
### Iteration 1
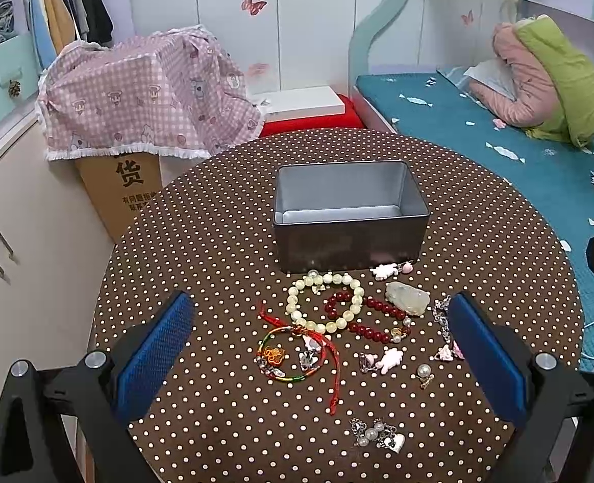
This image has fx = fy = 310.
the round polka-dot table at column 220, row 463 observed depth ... 18.9cm
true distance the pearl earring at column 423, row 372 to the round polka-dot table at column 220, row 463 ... 17.4cm
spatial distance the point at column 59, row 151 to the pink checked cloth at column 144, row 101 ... 35.5cm

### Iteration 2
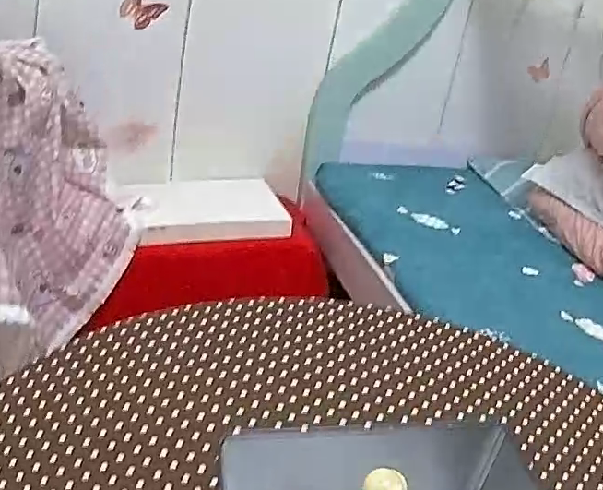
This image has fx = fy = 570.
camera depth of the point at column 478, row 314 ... 103.0cm
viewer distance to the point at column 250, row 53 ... 147.3cm

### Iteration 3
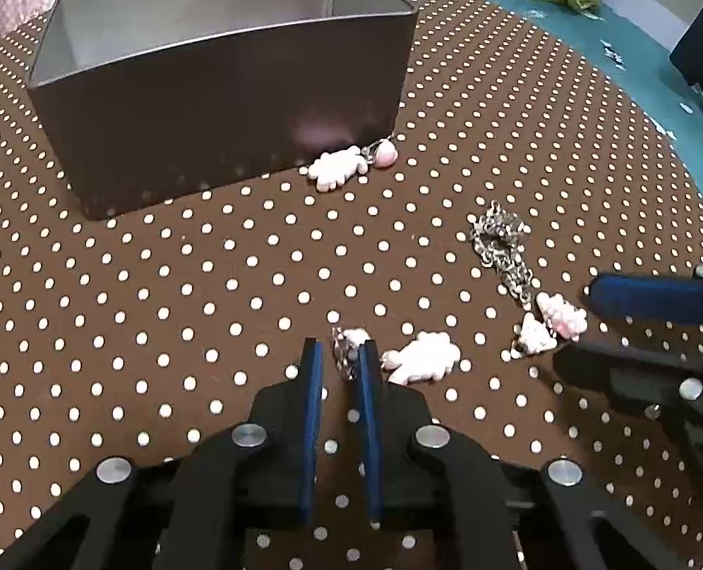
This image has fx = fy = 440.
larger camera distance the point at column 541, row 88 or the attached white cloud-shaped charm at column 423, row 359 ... the point at column 541, row 88
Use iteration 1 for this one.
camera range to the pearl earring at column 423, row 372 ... 22.1cm
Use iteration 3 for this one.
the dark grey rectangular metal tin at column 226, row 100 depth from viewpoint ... 13.4cm
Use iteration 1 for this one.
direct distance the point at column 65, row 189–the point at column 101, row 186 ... 15.6cm
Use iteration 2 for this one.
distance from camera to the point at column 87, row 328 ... 123.9cm
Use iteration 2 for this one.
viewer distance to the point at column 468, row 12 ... 155.5cm
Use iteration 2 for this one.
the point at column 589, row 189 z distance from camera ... 136.4cm
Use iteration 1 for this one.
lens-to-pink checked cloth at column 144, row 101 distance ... 79.2cm
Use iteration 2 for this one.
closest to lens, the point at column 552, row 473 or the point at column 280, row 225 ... the point at column 552, row 473
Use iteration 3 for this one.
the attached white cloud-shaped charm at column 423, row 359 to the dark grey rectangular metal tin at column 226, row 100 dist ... 10.8cm
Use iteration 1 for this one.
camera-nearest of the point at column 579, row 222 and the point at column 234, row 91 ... the point at column 579, row 222
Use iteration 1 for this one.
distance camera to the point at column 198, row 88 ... 110.4cm
